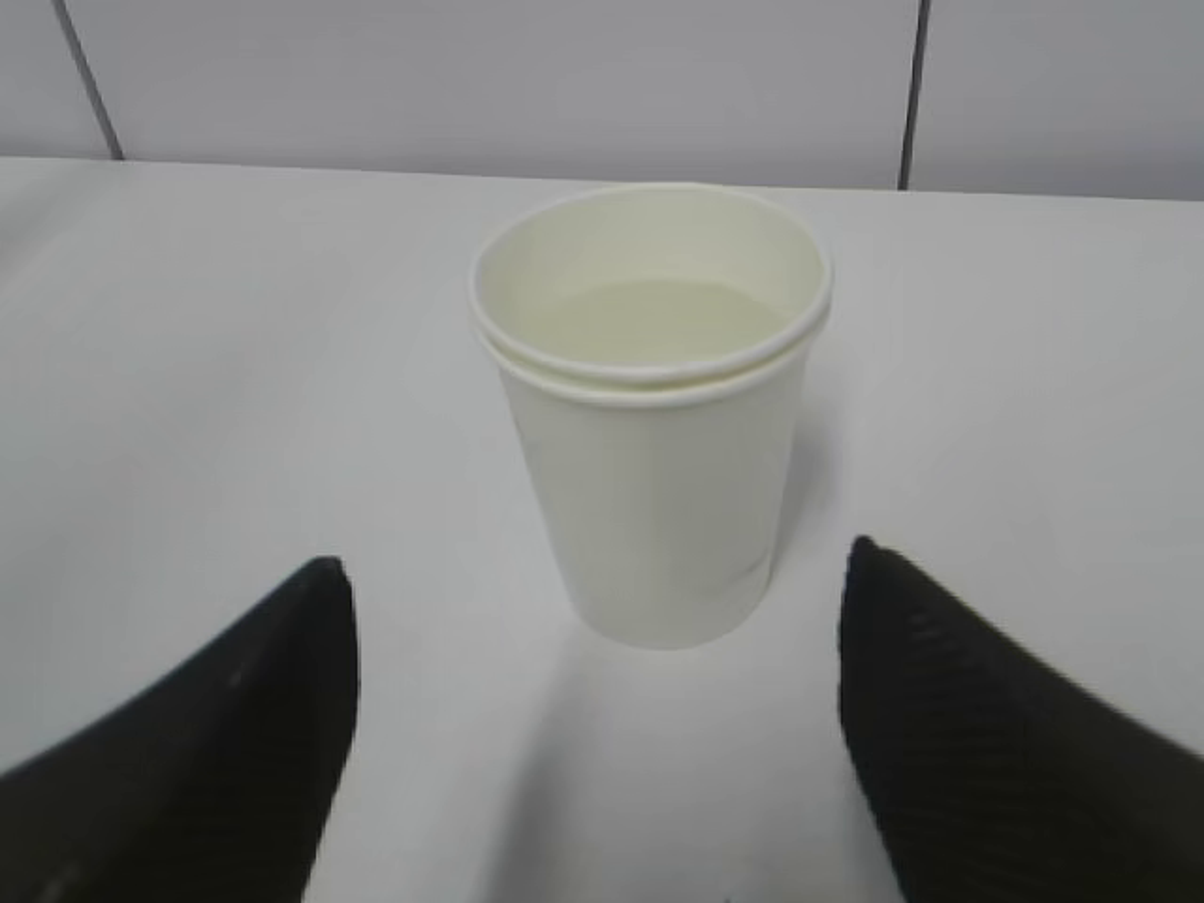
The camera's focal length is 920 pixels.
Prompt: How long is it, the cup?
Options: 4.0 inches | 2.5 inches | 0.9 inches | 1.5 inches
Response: 4.0 inches

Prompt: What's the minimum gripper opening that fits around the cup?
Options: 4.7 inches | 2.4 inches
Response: 2.4 inches

